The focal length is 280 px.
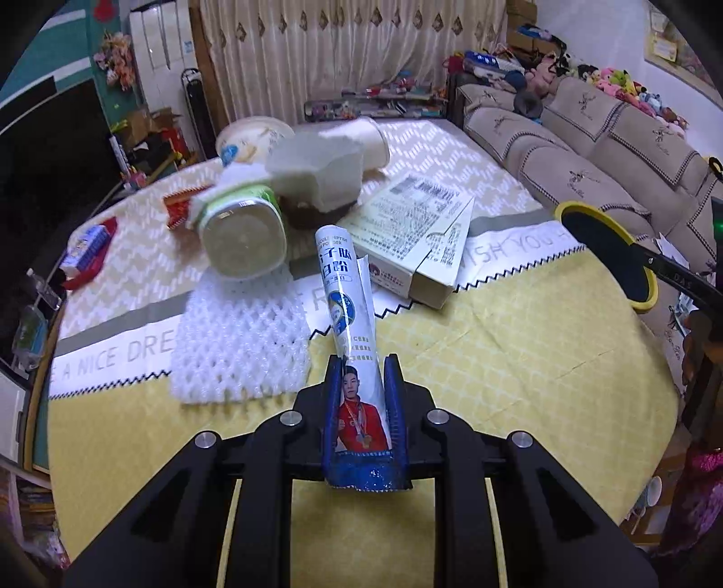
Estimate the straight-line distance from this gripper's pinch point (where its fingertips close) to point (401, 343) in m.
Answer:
0.050

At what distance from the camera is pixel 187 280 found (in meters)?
0.211

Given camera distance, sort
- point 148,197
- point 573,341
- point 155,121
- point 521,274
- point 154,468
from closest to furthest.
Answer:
point 154,468, point 573,341, point 521,274, point 148,197, point 155,121

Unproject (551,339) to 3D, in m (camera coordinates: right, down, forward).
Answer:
(0.143, 0.030, 0.169)

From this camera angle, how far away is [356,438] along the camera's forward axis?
0.091 m

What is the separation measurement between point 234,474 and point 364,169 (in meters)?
0.294

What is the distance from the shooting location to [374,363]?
115 millimetres

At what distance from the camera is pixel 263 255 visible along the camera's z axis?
156 mm

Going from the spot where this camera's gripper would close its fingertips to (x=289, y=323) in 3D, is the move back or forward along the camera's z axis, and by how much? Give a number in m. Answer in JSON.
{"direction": "forward", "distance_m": 0.046}

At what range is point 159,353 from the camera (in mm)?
169

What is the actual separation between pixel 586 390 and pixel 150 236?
447mm

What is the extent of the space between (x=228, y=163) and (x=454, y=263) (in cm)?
23.7

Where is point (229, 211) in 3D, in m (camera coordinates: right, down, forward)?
(-0.071, -0.048, 0.135)

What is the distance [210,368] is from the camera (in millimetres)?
147

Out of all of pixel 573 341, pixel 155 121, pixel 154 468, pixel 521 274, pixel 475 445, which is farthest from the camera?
pixel 155 121

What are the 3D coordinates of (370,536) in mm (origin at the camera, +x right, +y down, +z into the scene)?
(6, 122, 103)

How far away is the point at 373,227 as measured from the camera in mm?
194

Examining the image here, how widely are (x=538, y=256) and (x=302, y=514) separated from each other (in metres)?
0.274

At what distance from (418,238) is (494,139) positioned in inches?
69.01

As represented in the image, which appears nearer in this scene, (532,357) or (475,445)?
(475,445)

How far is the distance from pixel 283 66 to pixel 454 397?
285.3cm

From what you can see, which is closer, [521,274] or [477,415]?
[477,415]

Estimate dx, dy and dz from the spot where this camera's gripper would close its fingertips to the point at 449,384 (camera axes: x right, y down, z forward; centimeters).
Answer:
(5.5, 1.7, 2.4)

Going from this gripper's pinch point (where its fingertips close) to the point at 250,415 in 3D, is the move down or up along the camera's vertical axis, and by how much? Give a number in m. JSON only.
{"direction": "down", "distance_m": 0.034}

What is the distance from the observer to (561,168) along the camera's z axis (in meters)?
0.949

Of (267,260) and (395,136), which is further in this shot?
(395,136)

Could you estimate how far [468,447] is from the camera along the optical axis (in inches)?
2.51
